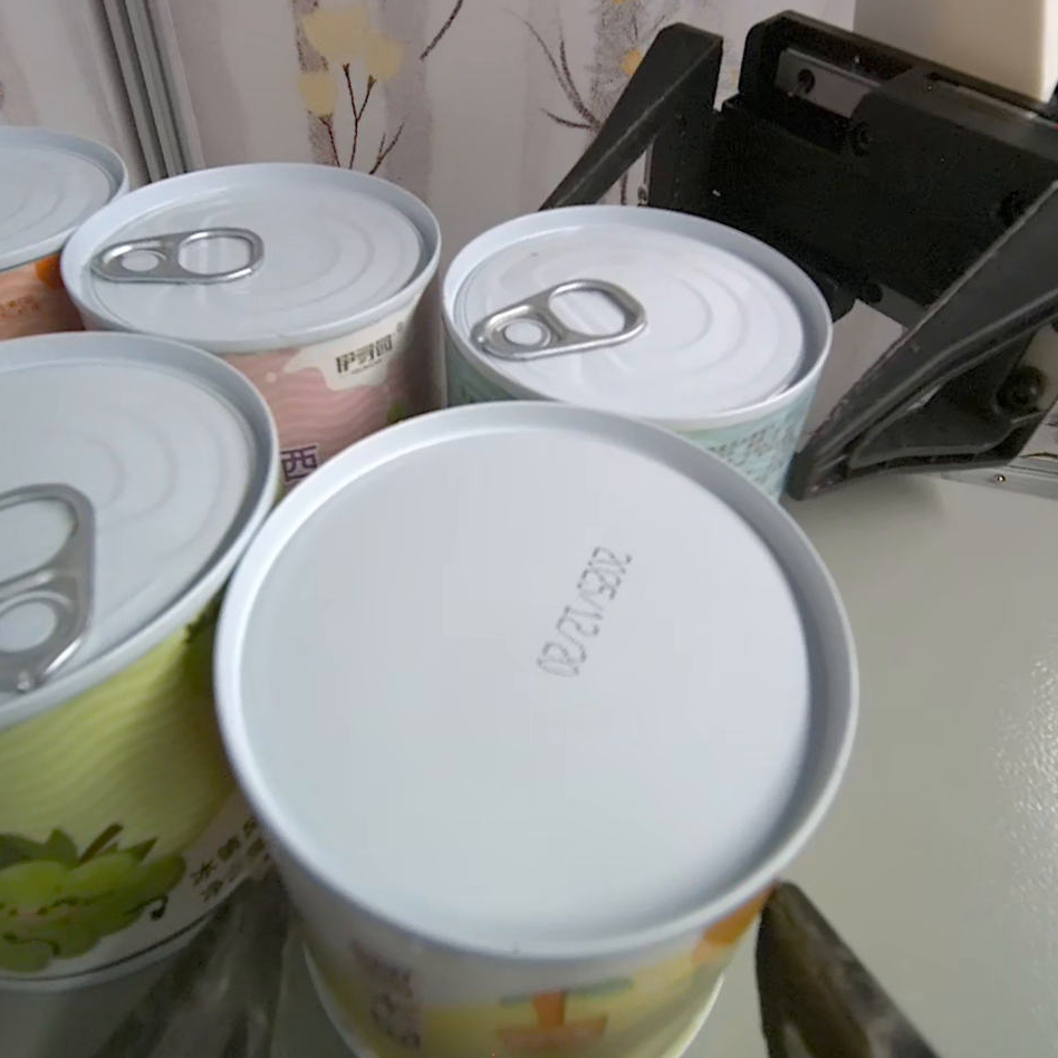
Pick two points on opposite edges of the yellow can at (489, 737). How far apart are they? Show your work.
Actual span ~ 6.4 cm
Edges: (230, 587), (766, 898)
Apparent span = sqrt((766 - 230)**2 + (898 - 587)**2) = 620 px
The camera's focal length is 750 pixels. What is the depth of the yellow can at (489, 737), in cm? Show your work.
Depth = focal length * actual span / apparent span = 750 * 6.4 / 620 = 7.7 cm
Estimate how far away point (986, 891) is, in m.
0.126
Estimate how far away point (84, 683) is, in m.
0.078
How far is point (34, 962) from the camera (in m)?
0.102
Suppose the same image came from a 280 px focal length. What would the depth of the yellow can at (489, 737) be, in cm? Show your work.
Depth = focal length * actual span / apparent span = 280 * 6.4 / 620 = 2.9 cm
